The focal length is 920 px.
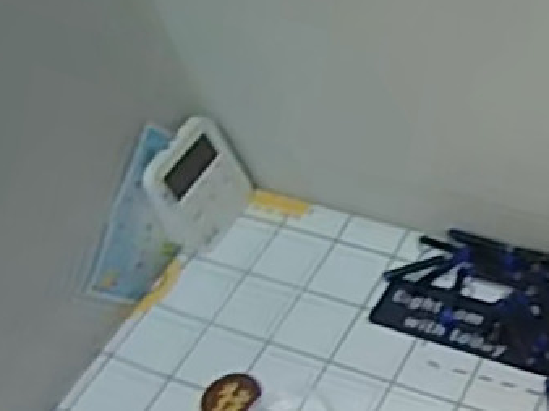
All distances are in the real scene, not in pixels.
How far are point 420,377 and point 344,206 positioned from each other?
0.17 meters

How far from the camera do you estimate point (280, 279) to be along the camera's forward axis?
0.69 metres

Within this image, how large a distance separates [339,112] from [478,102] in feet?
0.33

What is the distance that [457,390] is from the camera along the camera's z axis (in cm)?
57.9

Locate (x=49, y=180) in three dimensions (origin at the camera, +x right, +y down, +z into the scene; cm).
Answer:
(-15.8, -1.6, 74.3)

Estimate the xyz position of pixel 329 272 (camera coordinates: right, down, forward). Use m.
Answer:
(0.041, 0.049, 0.681)

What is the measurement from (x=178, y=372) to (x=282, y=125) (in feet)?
0.64

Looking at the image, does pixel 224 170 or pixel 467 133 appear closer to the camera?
pixel 467 133

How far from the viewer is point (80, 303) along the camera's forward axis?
0.68 meters

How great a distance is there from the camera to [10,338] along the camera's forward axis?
677 mm

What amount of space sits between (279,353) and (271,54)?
0.683 feet

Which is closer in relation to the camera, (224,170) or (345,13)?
(345,13)

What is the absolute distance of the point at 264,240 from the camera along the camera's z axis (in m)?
0.71

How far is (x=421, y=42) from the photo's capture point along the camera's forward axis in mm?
626

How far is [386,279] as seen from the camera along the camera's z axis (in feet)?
2.16

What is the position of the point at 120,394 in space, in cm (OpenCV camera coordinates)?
(-9.7, 12.5, 63.8)

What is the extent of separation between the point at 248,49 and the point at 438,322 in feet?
0.76

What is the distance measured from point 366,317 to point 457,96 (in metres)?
0.17

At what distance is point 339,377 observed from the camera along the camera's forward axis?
0.61 m

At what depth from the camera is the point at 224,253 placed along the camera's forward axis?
2.349 feet
